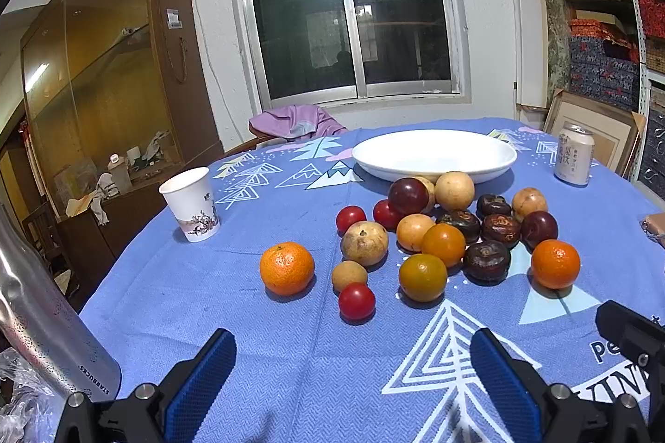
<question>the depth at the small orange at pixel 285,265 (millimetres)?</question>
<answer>That's 223 millimetres.</answer>
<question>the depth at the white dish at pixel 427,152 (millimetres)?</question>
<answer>That's 471 millimetres.</answer>
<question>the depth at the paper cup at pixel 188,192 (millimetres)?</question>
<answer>That's 301 millimetres.</answer>
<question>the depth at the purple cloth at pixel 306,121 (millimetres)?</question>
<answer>That's 1096 millimetres.</answer>
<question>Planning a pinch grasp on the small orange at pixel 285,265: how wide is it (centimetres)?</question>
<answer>I'd estimate 4.6 centimetres.</answer>
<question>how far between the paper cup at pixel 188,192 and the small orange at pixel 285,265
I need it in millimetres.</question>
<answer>roughly 186 millimetres</answer>
